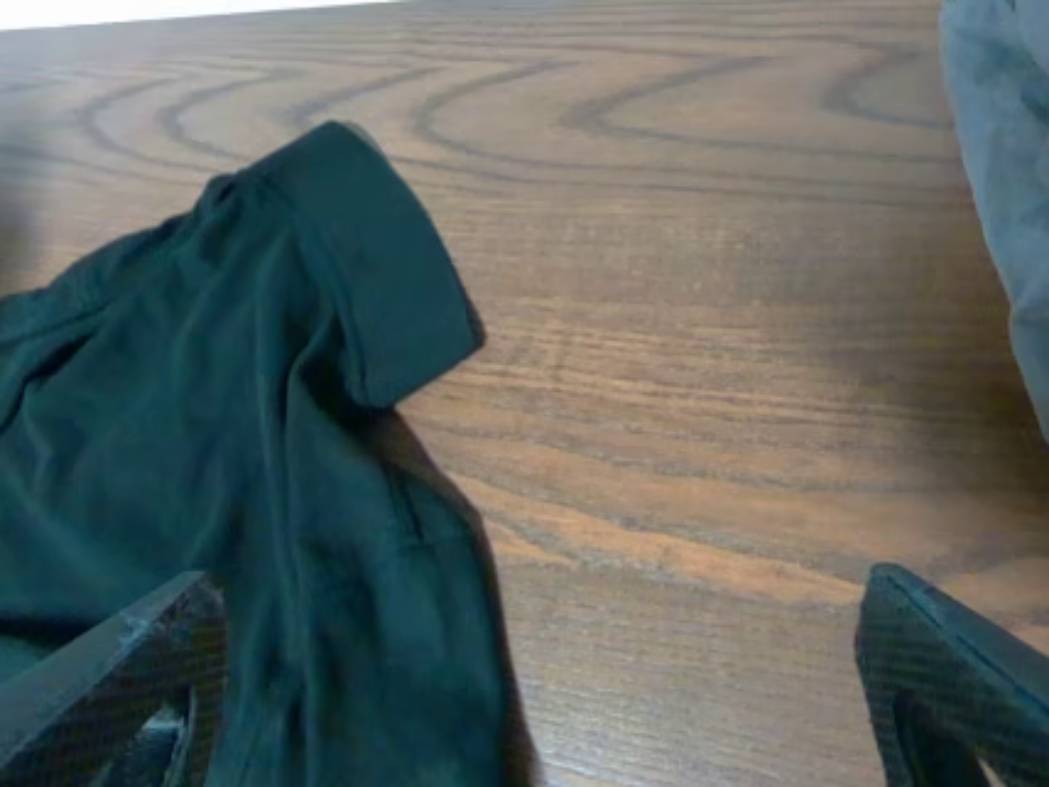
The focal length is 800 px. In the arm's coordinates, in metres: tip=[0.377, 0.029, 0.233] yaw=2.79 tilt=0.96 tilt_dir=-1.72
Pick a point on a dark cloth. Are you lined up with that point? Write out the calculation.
Dark cloth: at (111, 444)
Going straight down, the gripper lands at: (720, 733)
Offset right in the picture ≈ -0.320 m
Offset up in the picture ≈ 0.148 m
Picture right, in the arm's axes = (cos(yaw), sin(yaw)) = (cos(2.79), sin(2.79)) = (-0.939, 0.344)
Picture up, in the arm's axes = (-sin(yaw), cos(yaw)) = (-0.344, -0.939)
Move = offset right · picture right + offset up · picture up = -0.320 · (-0.939, 0.344) + 0.148 · (-0.344, -0.939) = (0.250, -0.249) m
Goal = tip + move = (0.377, 0.029) + (0.250, -0.249) = (0.627, -0.220) m
Length of the move = √(0.250² + (-0.249)²) = 0.353 m
Lined up (within 0.02 m)? 0.353 ≥ 0.02, so no
